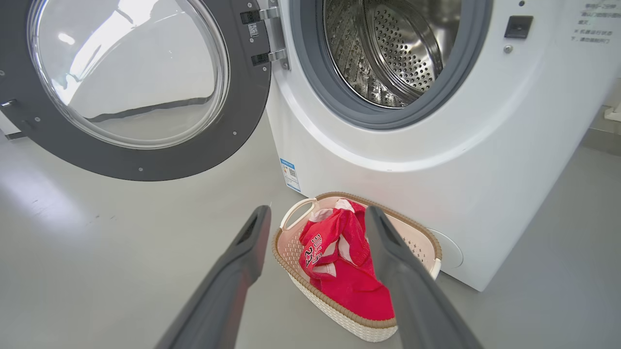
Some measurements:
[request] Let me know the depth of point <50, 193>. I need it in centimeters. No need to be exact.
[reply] 105 cm
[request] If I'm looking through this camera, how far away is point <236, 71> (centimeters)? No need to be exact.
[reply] 48 cm
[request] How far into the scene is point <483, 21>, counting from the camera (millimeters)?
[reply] 267 mm
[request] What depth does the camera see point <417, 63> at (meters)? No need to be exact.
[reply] 0.68 m
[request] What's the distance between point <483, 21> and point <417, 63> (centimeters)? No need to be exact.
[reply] 45 cm
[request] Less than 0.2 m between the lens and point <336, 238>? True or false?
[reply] false
